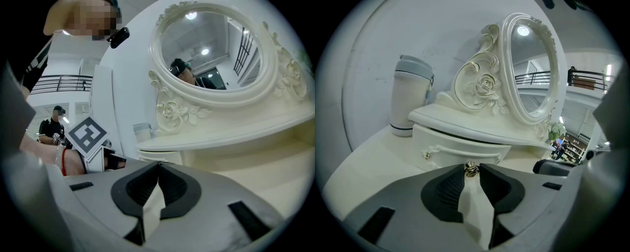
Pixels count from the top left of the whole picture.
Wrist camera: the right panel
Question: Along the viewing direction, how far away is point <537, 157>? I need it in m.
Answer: ~0.317 metres.

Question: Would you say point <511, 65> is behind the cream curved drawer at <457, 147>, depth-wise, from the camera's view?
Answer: Yes.

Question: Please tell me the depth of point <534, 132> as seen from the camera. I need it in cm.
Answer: ~37.7 centimetres.

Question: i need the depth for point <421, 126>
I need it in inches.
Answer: ~3.6 inches.

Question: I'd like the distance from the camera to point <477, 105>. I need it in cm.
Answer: ~22.5 centimetres.

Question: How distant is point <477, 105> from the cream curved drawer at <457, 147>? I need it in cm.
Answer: ~15.9 centimetres.

